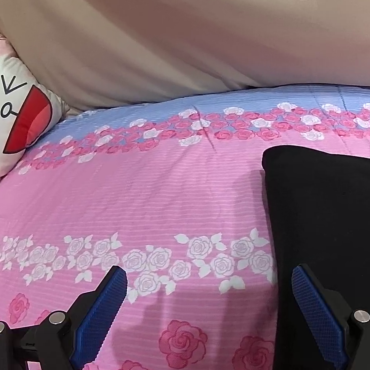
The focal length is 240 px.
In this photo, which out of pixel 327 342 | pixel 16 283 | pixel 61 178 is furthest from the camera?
pixel 61 178

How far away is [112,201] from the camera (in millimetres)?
291

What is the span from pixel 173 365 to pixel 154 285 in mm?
73

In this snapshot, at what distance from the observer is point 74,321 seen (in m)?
0.069

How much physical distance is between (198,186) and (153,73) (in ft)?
1.039

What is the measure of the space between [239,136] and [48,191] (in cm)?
32.6

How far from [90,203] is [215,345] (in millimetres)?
235

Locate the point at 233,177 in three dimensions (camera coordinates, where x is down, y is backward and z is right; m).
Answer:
(-0.009, -0.276, 0.058)

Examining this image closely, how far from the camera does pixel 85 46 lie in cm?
41.9

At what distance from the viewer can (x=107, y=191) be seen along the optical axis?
0.311m

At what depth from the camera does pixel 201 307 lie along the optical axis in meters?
0.165

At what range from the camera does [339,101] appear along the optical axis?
1.259 feet

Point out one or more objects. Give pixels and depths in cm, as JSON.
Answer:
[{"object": "beige padded headboard", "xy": [209, 26], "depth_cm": 33.9}, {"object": "pink rose bedsheet", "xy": [141, 209], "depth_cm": 26.8}, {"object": "bed", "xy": [171, 198], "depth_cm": 27.1}]

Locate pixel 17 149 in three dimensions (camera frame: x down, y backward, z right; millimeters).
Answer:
(-101, -493, -433)

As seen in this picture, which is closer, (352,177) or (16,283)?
(352,177)

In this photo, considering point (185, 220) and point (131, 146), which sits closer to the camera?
point (185, 220)

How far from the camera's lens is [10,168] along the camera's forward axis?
492 millimetres

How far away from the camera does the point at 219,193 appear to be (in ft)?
0.855
